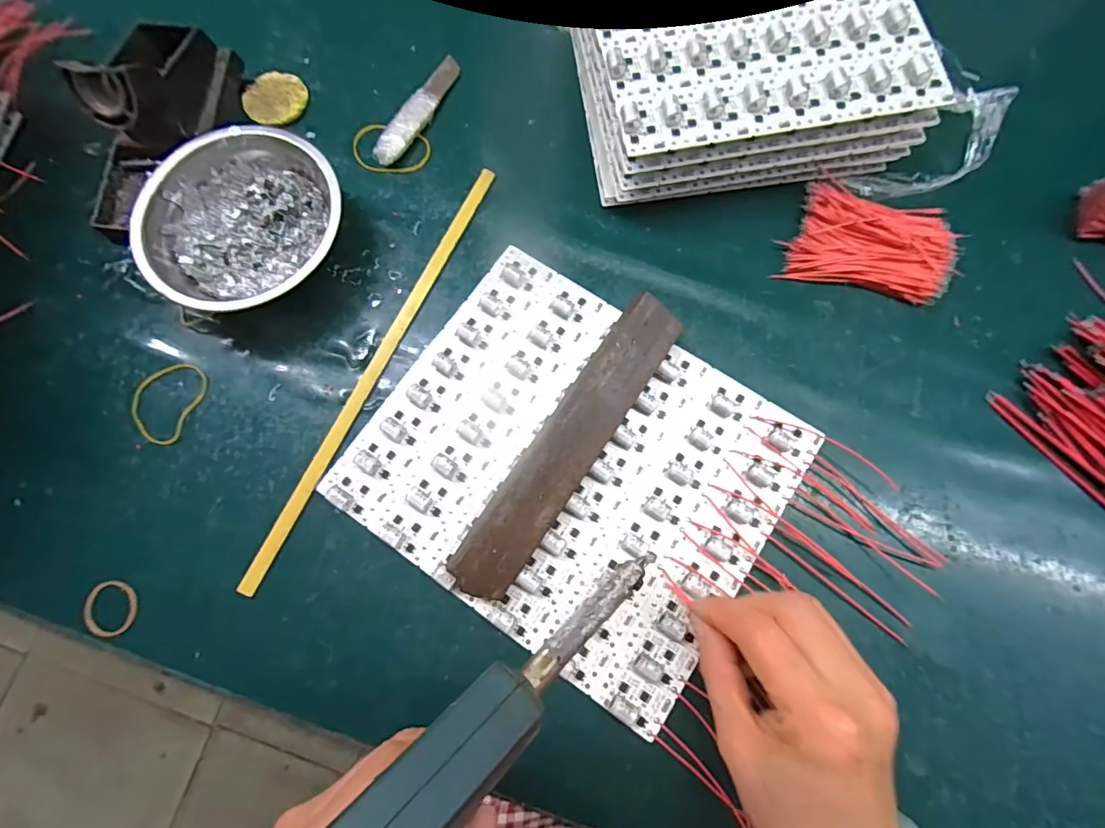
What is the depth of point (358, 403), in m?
0.321
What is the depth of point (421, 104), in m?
0.363
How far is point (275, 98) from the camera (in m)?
0.373
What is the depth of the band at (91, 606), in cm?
28.8
